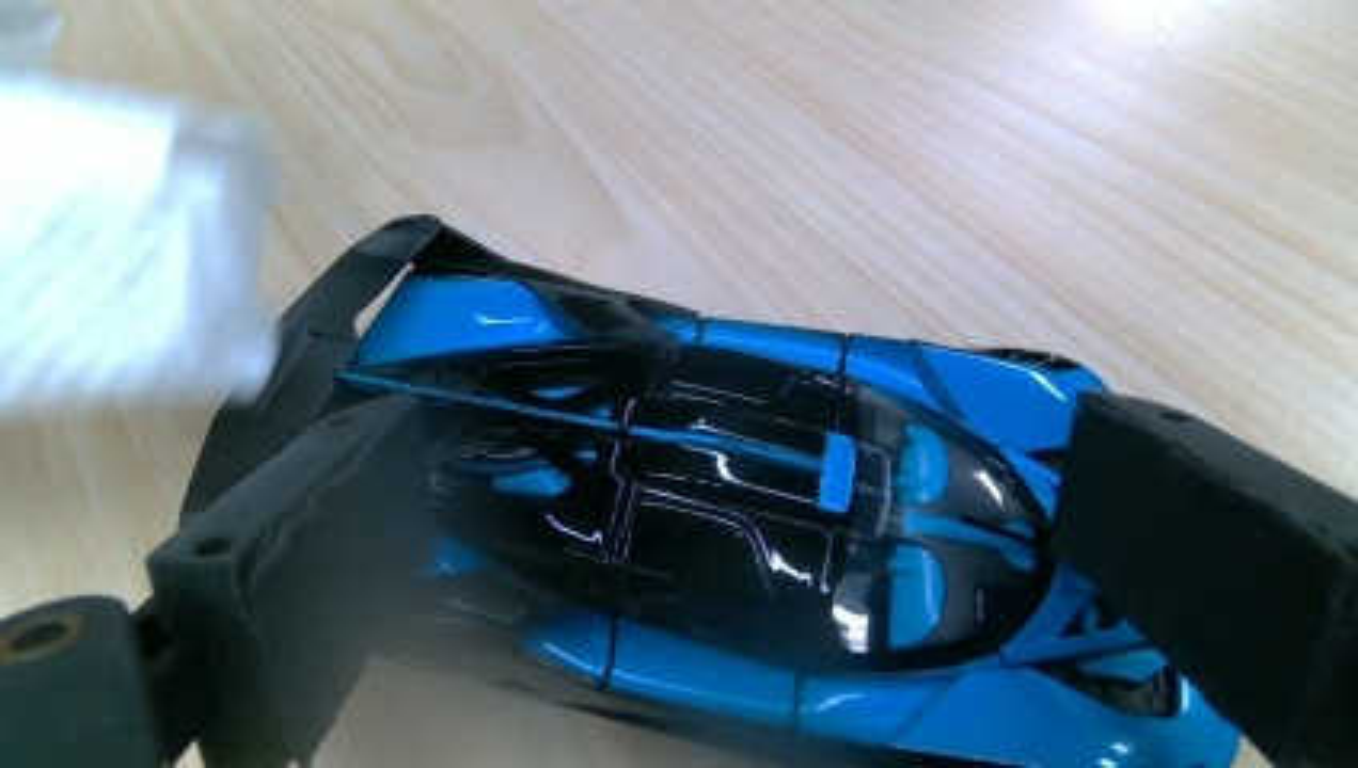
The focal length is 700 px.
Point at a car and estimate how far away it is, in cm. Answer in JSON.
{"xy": [741, 500], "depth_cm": 8.9}
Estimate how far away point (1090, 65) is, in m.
0.196
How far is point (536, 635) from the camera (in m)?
0.090
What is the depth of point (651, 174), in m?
0.176
